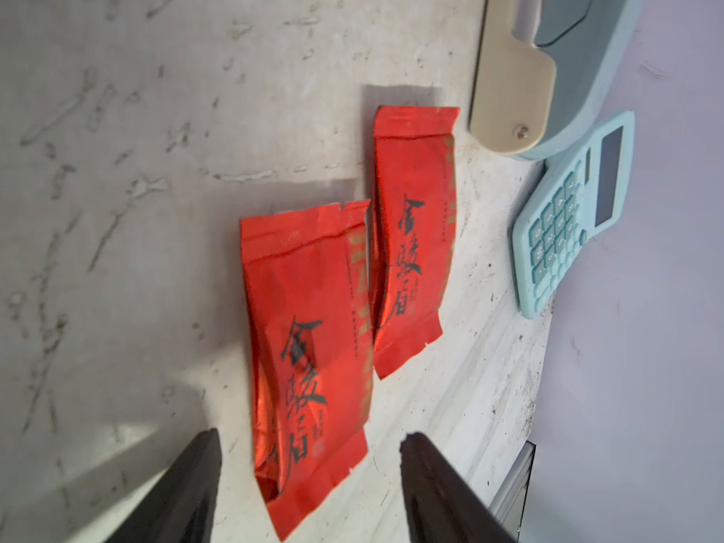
left or right: which way does the paler red pack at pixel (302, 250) go to reach the calculator?

Right

In comparison to the calculator, how is the paler red pack placed relative to the camera: farther or closer?

Closer

